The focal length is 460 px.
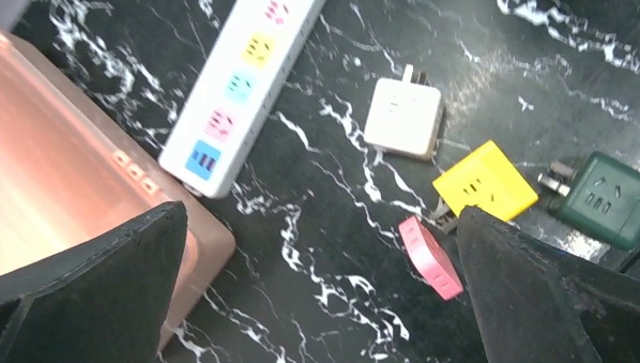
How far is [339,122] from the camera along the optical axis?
46.5 cm

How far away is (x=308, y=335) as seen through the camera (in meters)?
0.467

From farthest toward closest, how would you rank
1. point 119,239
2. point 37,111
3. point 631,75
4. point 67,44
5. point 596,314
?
1. point 67,44
2. point 37,111
3. point 631,75
4. point 119,239
5. point 596,314

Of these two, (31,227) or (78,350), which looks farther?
(31,227)

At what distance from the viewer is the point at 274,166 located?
485 mm

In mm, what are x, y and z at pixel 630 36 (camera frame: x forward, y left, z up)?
(385, -268, 124)

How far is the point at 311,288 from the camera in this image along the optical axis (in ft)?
1.534

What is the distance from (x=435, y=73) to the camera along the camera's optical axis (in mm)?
437

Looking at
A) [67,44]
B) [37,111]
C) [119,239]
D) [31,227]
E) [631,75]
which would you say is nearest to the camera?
[119,239]

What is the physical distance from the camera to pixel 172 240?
141 mm

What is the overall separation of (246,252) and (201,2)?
286 mm

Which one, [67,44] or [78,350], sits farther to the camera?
[67,44]

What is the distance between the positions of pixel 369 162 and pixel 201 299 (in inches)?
9.22

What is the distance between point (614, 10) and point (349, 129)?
0.258m

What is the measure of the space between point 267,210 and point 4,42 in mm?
319

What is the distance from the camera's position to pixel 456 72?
1.413ft

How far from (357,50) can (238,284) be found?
10.69 inches

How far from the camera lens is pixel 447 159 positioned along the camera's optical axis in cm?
43.1

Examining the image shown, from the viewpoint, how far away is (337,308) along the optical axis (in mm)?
459

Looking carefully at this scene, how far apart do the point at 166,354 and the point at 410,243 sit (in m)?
0.313

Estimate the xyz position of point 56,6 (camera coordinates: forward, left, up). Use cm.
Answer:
(59.0, 34.3, 22.7)

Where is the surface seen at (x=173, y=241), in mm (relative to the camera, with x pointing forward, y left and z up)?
(142, 44, -18)
